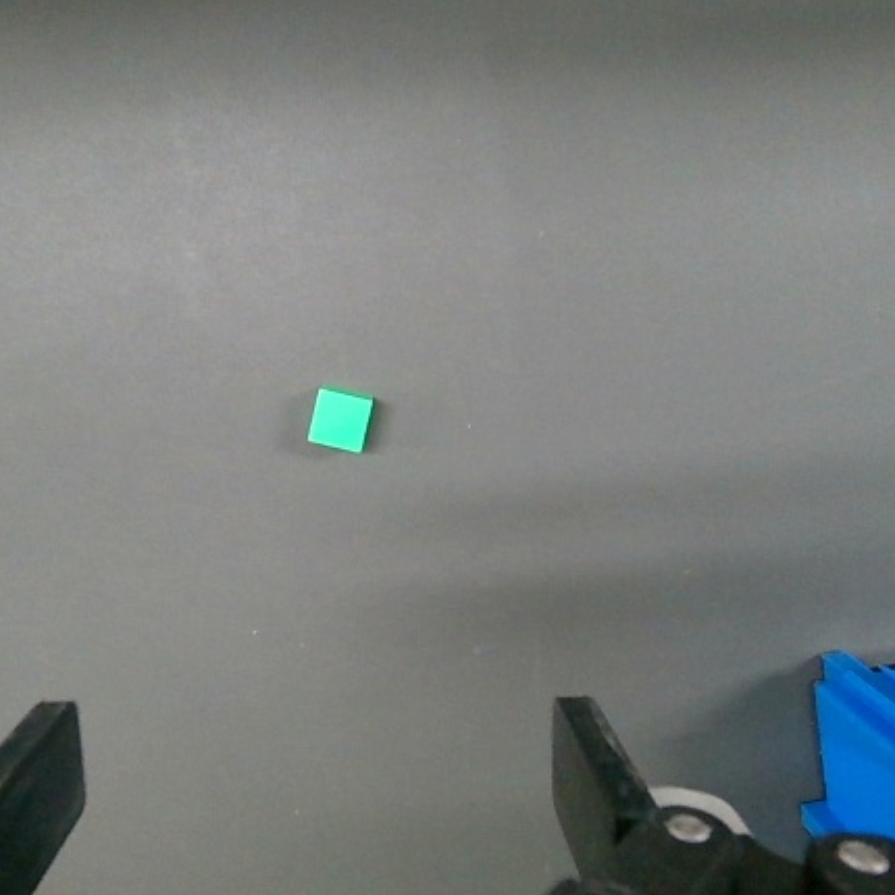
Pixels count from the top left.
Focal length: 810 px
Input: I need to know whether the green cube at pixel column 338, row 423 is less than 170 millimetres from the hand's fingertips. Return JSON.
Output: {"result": false}
